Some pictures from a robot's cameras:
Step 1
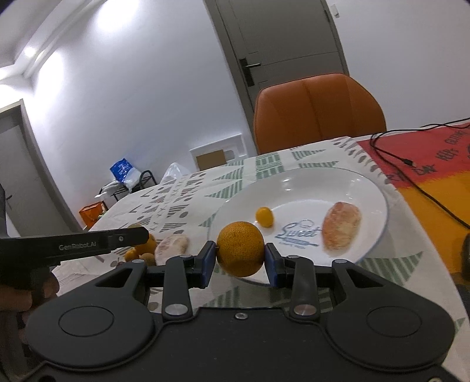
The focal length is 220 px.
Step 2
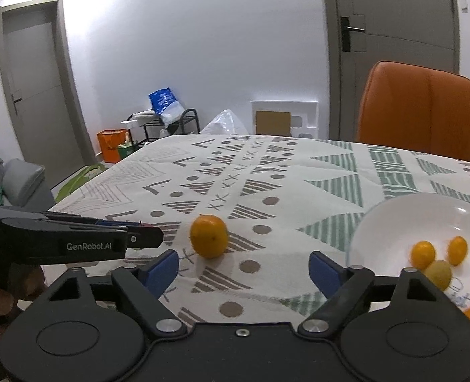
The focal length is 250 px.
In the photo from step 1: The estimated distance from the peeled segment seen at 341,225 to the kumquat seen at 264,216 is 0.10 meters.
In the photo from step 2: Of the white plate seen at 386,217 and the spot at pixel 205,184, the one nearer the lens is the white plate seen at 386,217.
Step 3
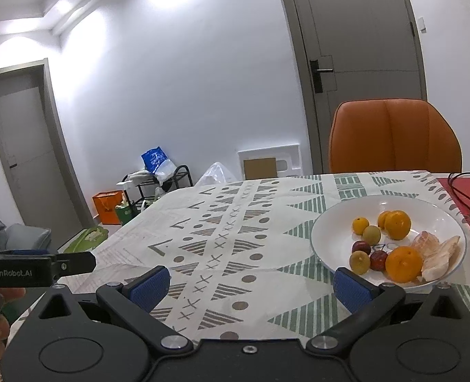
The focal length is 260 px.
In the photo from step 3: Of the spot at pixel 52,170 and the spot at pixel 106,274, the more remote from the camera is the spot at pixel 52,170.
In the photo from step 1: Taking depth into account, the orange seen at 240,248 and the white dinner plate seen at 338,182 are 0.21 meters apart.
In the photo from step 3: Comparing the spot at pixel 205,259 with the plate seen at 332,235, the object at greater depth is the spot at pixel 205,259.
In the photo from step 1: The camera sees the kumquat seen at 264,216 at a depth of 0.28 meters.
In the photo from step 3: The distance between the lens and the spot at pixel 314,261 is 0.31 meters.
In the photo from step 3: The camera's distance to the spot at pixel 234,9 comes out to 1.52 meters.
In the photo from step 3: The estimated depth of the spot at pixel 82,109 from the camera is 2.28 meters.
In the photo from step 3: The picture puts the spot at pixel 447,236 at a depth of 0.24 meters.
